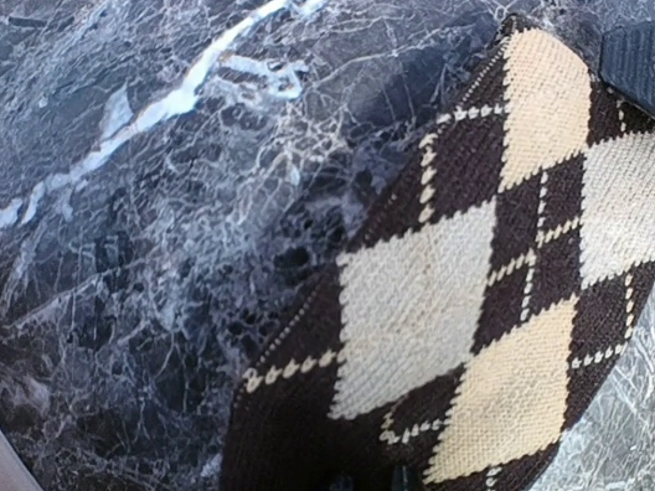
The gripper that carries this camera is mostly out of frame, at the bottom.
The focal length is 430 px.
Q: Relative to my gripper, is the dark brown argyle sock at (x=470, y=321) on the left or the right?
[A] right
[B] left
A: A
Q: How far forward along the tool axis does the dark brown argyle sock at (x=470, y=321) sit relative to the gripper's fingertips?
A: 1.0 centimeters.
